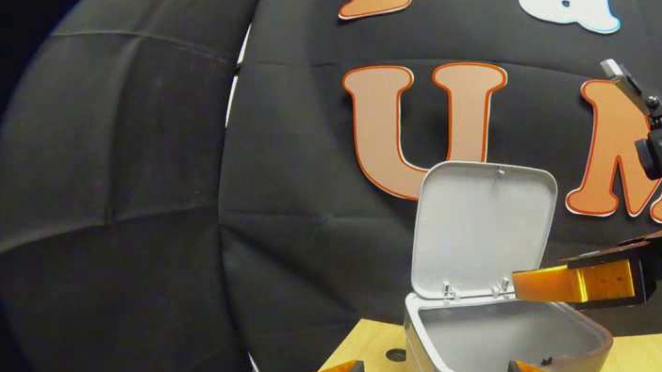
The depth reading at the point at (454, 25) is 51.7 centimeters.
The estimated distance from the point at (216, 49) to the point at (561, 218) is 88.8 centimeters.
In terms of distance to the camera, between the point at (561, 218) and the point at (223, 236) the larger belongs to the point at (223, 236).
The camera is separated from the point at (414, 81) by 55.8 centimeters.
